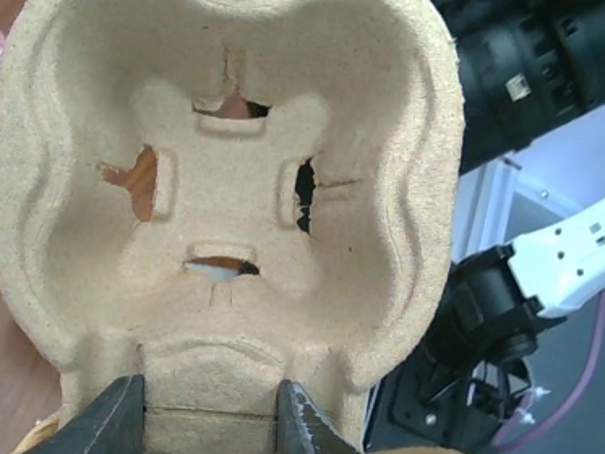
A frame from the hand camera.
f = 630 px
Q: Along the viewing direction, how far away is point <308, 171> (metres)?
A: 0.182
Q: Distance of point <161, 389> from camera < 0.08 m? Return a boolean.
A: False
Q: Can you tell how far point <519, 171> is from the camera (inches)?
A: 32.7
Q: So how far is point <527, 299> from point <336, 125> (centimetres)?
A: 37.9
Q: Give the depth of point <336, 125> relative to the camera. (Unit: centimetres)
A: 17.0
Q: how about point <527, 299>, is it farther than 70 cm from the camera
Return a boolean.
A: False
